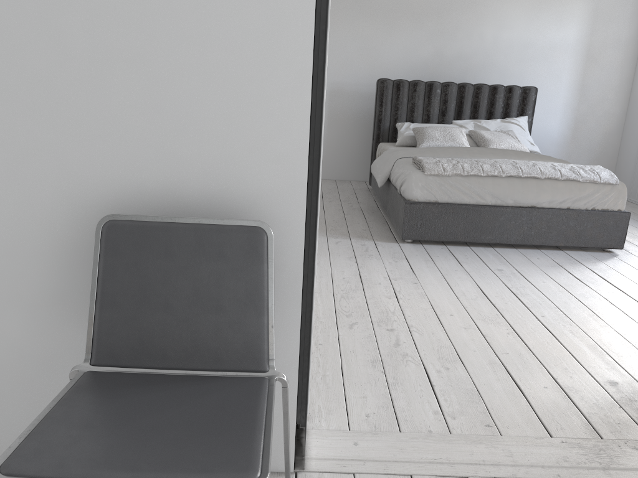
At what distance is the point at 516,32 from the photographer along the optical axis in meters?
6.03

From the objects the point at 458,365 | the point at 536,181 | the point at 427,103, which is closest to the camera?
the point at 458,365

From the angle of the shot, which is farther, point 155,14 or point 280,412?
point 280,412

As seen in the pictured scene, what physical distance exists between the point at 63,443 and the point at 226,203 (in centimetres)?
66

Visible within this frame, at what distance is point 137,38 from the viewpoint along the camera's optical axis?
1302 mm

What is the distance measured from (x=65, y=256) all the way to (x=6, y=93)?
42 centimetres

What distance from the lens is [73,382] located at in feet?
4.10

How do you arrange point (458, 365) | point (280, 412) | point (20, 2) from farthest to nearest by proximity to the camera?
1. point (458, 365)
2. point (280, 412)
3. point (20, 2)

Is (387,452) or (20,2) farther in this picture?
(387,452)

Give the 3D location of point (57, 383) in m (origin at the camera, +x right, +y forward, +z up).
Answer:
(-0.74, 1.55, -0.41)

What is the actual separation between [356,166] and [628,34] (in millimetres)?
3304

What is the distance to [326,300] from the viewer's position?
2934 mm

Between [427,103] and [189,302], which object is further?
[427,103]

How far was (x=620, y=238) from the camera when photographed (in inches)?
159

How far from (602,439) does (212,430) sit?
57.0 inches

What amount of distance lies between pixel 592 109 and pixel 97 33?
6241 mm

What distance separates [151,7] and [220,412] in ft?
3.04

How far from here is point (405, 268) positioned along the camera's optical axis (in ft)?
11.5

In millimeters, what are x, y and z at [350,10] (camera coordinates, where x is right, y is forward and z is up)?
(338, 5943, 2442)

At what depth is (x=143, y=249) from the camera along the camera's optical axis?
4.29 feet

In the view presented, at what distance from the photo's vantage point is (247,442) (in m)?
1.05

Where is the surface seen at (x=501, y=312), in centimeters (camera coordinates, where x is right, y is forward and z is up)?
(96, 291, -40)

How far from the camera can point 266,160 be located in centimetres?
139
